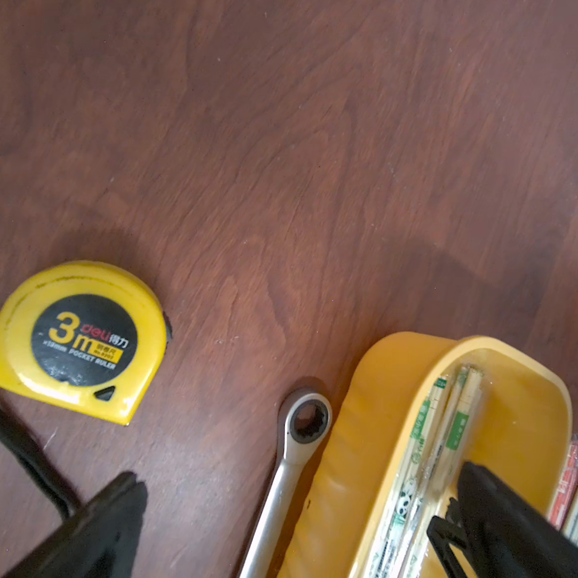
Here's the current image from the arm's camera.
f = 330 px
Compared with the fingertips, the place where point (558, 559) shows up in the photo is lower.
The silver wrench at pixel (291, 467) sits 0.117 metres from the gripper's fingertips.
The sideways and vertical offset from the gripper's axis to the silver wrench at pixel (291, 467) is 0.010 metres left and 0.093 metres down.
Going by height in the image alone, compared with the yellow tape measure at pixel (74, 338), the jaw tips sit lower.
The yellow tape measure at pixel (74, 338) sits 0.099 metres from the gripper's fingertips.
